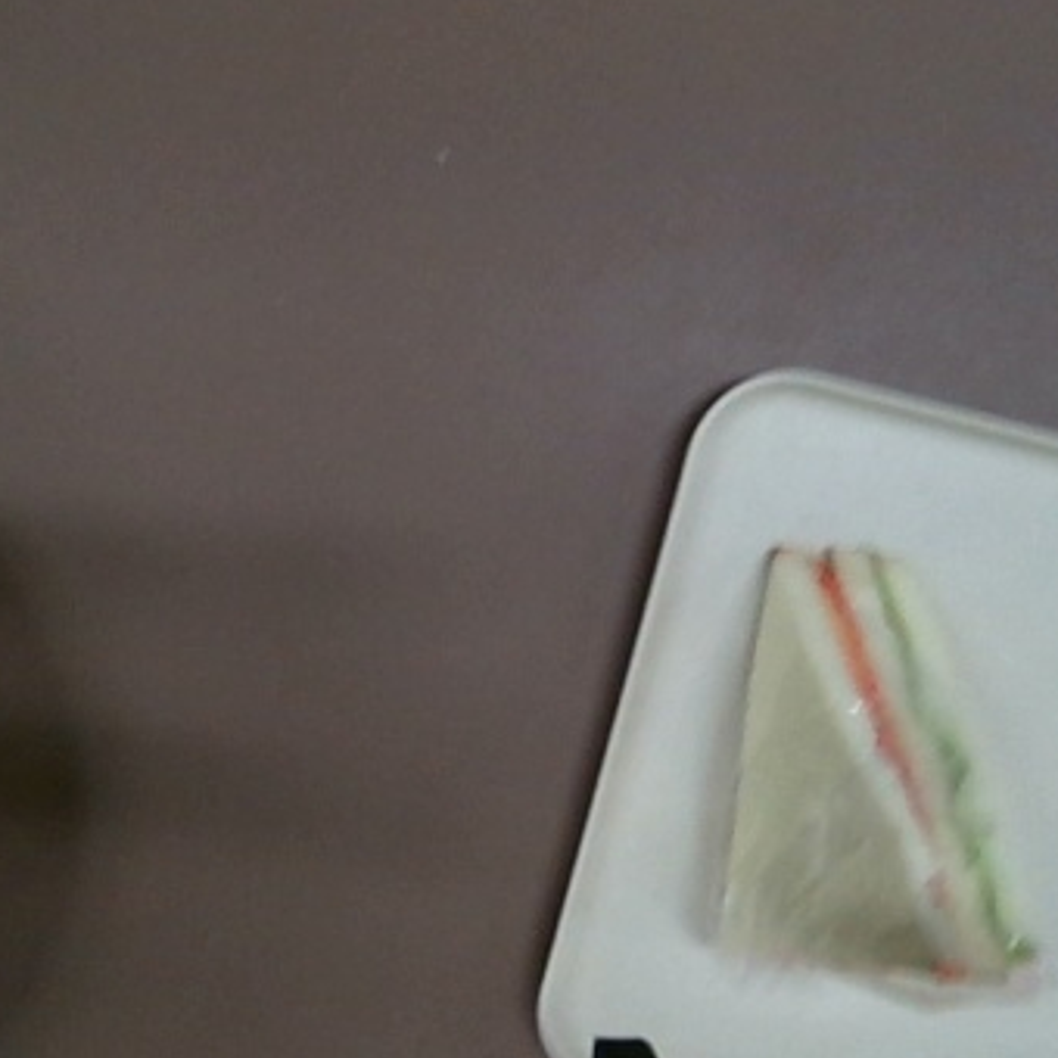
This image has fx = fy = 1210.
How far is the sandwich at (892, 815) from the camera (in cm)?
43.9
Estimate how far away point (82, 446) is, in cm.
42.5
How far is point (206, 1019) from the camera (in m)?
0.45
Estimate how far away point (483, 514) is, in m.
0.42
